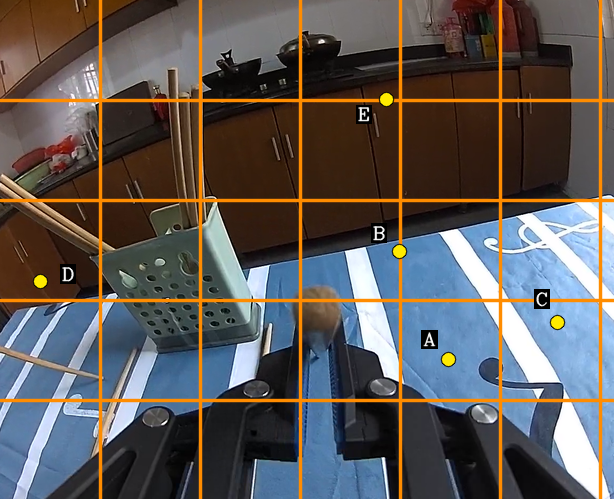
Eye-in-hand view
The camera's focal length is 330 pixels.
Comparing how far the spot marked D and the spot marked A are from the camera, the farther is the spot marked D.
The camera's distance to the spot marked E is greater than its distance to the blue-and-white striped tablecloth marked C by 1030 millimeters.
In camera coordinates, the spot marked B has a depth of 418 millimeters.
